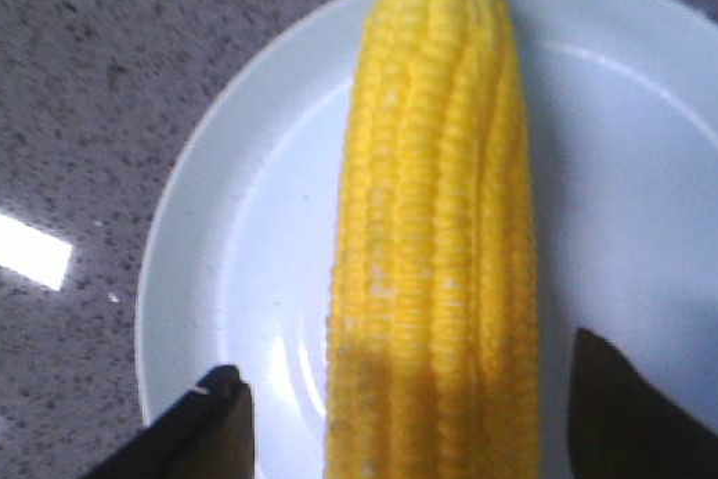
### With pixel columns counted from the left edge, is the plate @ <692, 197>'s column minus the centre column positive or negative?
positive

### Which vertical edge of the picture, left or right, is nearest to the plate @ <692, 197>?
right

